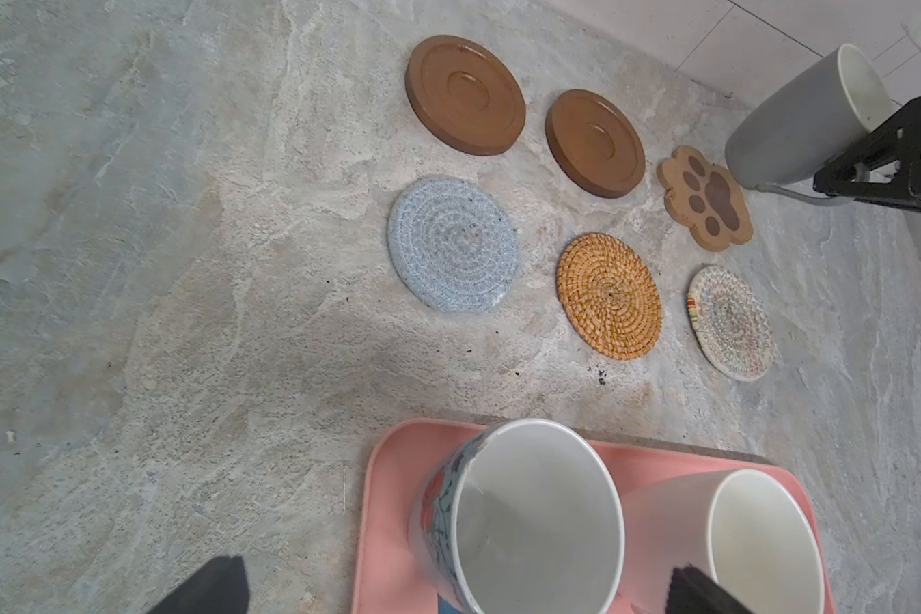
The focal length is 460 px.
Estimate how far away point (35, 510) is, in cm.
21.0
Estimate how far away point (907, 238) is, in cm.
67.1
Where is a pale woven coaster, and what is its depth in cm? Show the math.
Location: (605, 283)
Opposite edges: (581, 236), (638, 357)
Size in pixels = √((638 - 581)² + (357 - 236)²) = 134 px
Actual size ≈ 10.8 cm
Distance = focal length · actual size / size in pixels = 460 · 10.8 / 134 = 37.1 cm
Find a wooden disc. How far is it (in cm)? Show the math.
Location: (464, 93)
Opposite edges: (413, 50), (516, 140)
Size in pixels = √((516 - 413)² + (140 - 50)²) = 137 px
Actual size ≈ 11.1 cm
Distance = focal length · actual size / size in pixels = 460 · 11.1 / 137 = 37.3 cm
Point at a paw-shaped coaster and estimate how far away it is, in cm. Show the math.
Location: (706, 198)
Opposite edges: (667, 160), (747, 241)
Size in pixels = √((747 - 667)² + (241 - 160)²) = 114 px
Actual size ≈ 12.0 cm
Distance = focal length · actual size / size in pixels = 460 · 12.0 / 114 = 48.4 cm
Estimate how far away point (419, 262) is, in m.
0.328
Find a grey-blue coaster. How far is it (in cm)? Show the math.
Location: (450, 229)
Opposite edges: (453, 178), (453, 311)
Size in pixels = 311 - 178 = 133 px
Actual size ≈ 10.3 cm
Distance = focal length · actual size / size in pixels = 460 · 10.3 / 133 = 35.6 cm
